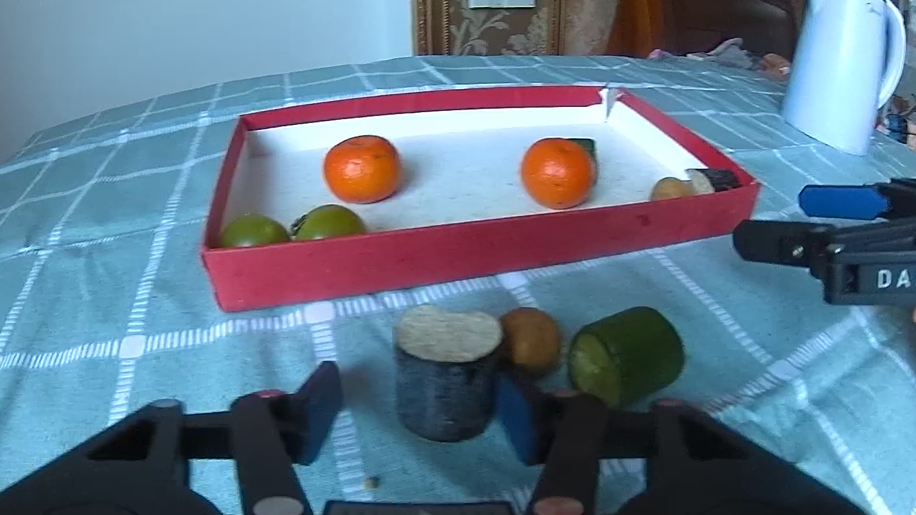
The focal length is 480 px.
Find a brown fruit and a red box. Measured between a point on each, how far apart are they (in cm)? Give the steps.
Brown fruit: pixel (530, 332), depth ≈ 16.4 cm
Red box: pixel (459, 164), depth ≈ 32.3 cm
Gap across the image ≈ 9.0 cm
Depth gap = 32.3 - 16.4 = 15.9 cm
Distance = √(gap across the image² + depth gap²) = √(9.0² + 15.9²) = 18.3 cm
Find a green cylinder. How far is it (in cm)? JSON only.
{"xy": [626, 355], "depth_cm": 14.6}
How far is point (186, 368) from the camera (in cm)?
17.8
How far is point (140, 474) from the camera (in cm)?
6.1
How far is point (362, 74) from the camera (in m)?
0.57
